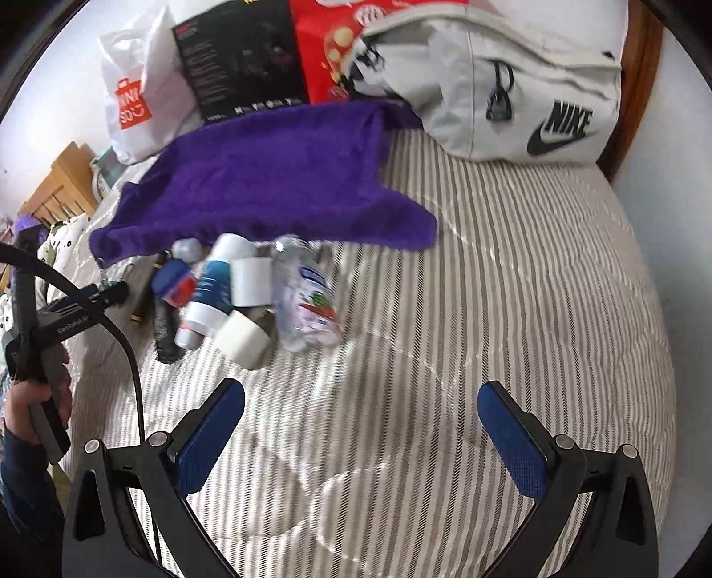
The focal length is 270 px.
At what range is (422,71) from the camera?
7.94 inches

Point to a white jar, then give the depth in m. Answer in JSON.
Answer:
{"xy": [252, 281], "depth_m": 0.172}

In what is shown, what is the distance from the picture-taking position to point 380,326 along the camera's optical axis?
0.18 metres

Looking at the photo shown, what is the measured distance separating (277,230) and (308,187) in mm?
71

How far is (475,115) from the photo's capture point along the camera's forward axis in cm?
20.2

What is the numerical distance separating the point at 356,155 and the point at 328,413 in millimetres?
251

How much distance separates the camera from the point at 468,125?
21.3cm

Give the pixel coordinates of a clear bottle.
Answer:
(304, 298)

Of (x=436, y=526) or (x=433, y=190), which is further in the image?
(x=433, y=190)

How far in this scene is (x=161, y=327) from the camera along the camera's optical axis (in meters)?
0.18

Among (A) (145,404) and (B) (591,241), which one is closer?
(A) (145,404)

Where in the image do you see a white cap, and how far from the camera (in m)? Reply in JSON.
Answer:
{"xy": [242, 338], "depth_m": 0.160}

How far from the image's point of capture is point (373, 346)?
0.18 meters

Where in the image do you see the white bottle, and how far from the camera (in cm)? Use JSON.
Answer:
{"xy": [214, 288], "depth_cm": 17.0}

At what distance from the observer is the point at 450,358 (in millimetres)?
169

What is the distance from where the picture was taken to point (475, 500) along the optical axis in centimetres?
12.4

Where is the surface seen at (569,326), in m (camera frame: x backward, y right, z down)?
(-0.169, 0.163, 0.019)

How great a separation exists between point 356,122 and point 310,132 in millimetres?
62

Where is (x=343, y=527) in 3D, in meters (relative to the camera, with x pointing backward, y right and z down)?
(-0.124, -0.011, 0.136)

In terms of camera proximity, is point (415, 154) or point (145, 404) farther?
point (415, 154)

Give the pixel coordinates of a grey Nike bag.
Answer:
(511,85)

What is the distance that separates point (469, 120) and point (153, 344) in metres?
0.36
